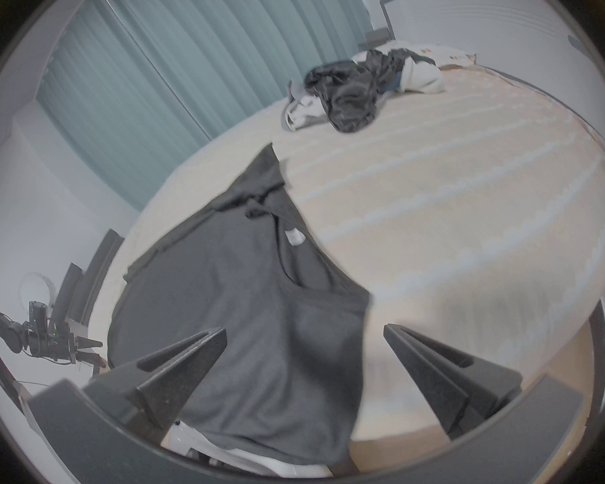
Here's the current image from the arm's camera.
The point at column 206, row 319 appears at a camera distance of 0.18 m.
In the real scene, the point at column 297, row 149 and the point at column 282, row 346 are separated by 0.35 m, point to point.
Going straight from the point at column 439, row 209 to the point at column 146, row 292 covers 0.51 m.
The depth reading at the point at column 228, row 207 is 0.30 m.
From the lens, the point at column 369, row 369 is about 0.10 m away.
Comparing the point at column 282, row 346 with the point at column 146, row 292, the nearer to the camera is the point at column 282, row 346.
